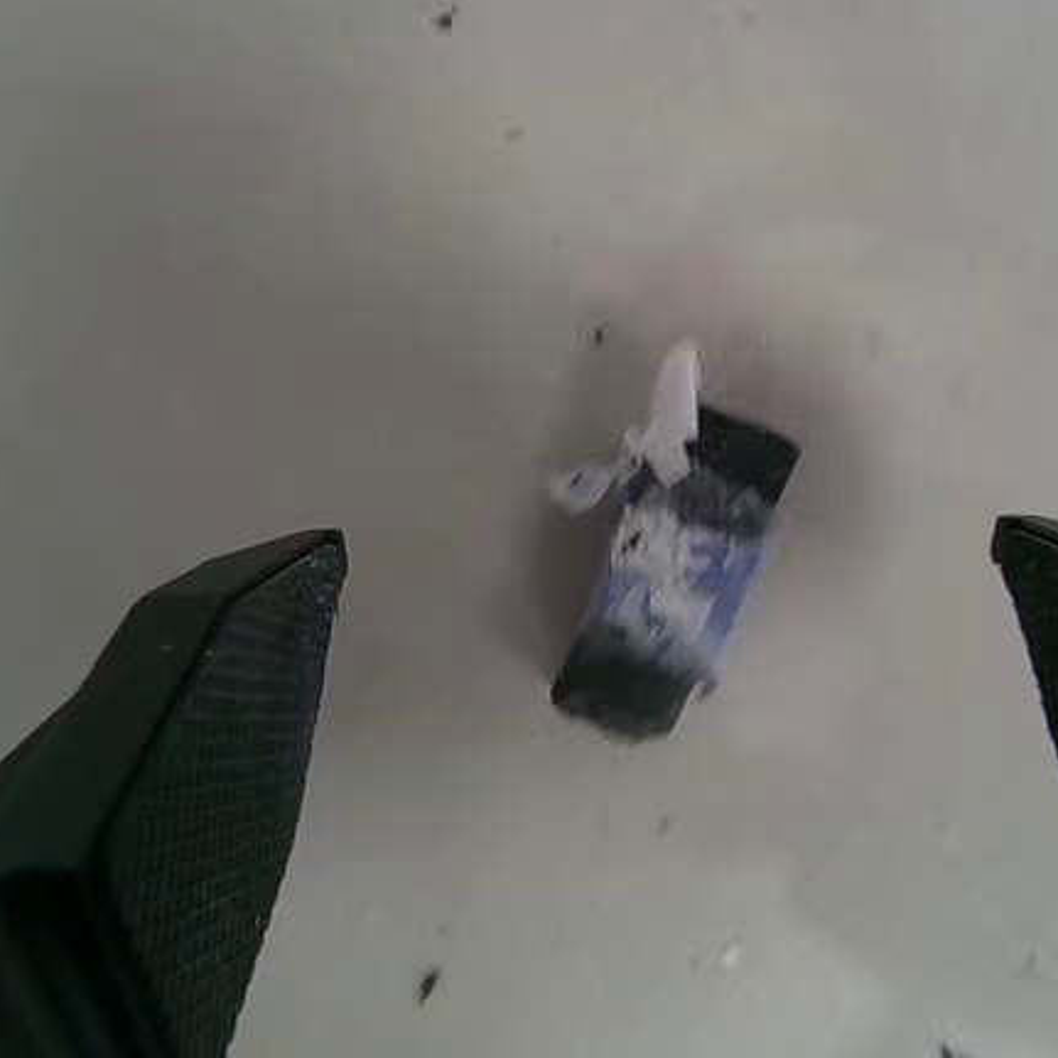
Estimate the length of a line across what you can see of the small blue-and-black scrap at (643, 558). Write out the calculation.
Actual span ≈ 3.9 cm
Endpoints: (582, 717), (702, 406)
Apparent span = √((702 - 582)² + (717 - 406)²) = 333 px
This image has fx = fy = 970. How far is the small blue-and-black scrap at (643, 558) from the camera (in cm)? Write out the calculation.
Depth = focal length · actual span / apparent span = 970 · 3.9 / 333 = 11.4 cm
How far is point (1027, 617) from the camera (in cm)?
9.8
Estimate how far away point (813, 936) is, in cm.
12.6
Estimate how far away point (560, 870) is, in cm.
12.3
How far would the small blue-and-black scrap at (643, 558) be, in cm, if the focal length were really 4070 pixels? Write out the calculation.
Depth = focal length · actual span / apparent span = 4070 · 3.9 / 333 = 47.7 cm
